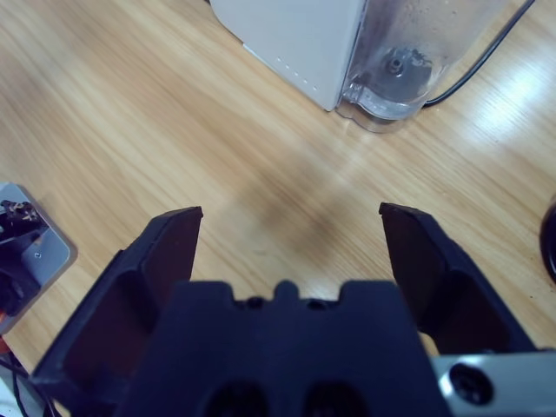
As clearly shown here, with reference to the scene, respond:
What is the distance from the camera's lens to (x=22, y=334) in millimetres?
232

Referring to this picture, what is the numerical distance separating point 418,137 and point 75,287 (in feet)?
1.192

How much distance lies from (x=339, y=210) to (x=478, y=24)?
0.521 ft

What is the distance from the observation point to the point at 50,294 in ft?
0.783

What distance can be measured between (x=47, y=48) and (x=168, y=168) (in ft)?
0.729

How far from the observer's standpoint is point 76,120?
10.63 inches

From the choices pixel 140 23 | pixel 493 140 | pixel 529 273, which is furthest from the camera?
pixel 140 23

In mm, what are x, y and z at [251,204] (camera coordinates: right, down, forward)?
(-33, -16, 251)

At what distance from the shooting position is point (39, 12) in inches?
11.75

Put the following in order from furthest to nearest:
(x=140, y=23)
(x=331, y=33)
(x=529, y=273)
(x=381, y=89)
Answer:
(x=140, y=23), (x=529, y=273), (x=381, y=89), (x=331, y=33)

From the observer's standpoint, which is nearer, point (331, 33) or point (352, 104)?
point (331, 33)

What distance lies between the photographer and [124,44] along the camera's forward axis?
0.286 meters

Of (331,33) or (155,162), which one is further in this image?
(155,162)

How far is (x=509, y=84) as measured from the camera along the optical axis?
0.269m

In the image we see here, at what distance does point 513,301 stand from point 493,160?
0.449ft

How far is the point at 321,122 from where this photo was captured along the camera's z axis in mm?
265

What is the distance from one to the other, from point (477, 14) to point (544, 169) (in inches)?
8.12

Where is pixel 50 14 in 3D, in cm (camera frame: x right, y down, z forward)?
(-28.8, -25.4, 29.7)

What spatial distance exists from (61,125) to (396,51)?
1.077ft

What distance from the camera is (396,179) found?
25.4 centimetres

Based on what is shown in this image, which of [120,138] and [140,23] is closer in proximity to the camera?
[120,138]

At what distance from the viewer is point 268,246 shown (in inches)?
9.61

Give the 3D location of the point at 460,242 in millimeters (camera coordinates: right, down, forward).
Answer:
(164, 20, 242)
